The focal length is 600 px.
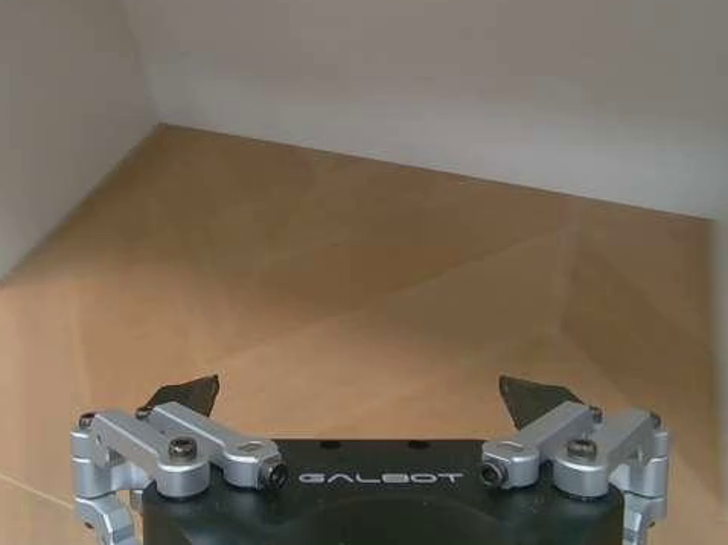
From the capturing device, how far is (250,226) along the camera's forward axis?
94.9cm

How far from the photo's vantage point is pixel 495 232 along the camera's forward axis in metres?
0.921

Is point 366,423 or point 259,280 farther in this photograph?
point 259,280

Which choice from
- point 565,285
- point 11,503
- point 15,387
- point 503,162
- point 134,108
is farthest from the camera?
point 134,108

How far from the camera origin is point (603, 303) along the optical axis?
82.4 centimetres

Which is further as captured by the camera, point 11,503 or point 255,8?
point 255,8

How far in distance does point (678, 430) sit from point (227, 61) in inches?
33.13

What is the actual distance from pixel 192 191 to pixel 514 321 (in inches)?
22.65

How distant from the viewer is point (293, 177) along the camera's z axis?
1.027 m

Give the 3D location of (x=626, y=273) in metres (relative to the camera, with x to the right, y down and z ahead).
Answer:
(0.369, 0.001, 0.856)

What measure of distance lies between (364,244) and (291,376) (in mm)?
253

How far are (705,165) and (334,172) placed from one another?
0.560 m

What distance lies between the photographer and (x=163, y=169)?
3.459 ft

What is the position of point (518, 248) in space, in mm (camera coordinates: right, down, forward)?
(229, -36, 897)

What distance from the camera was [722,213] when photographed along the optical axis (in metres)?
0.855

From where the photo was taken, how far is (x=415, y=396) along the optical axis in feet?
2.404

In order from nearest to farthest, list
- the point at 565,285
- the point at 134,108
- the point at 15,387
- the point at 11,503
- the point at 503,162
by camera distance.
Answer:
1. the point at 11,503
2. the point at 15,387
3. the point at 565,285
4. the point at 503,162
5. the point at 134,108

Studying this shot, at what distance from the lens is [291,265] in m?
0.887

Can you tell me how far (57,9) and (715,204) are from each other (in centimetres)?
100.1

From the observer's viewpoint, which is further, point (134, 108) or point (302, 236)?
point (134, 108)

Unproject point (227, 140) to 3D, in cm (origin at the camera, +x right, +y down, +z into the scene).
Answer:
(-25.9, -25.0, 110.6)

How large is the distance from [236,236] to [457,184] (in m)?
0.374

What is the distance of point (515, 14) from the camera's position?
771 mm
